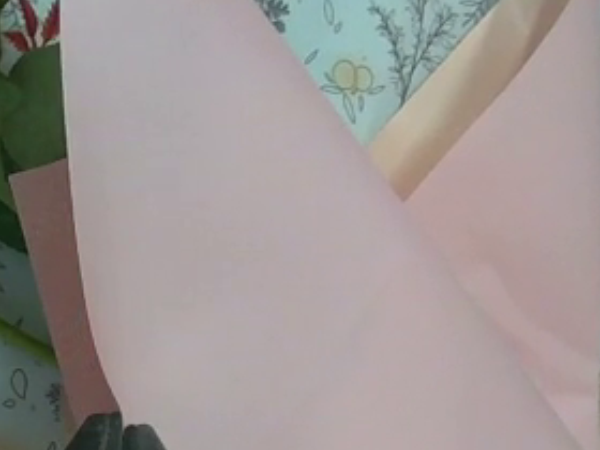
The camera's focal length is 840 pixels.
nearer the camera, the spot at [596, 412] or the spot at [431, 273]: The spot at [431, 273].
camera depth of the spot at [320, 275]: 0.193 meters.
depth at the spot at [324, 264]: 0.194 meters.
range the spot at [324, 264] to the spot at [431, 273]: 0.034 meters.
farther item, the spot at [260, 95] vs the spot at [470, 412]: The spot at [470, 412].
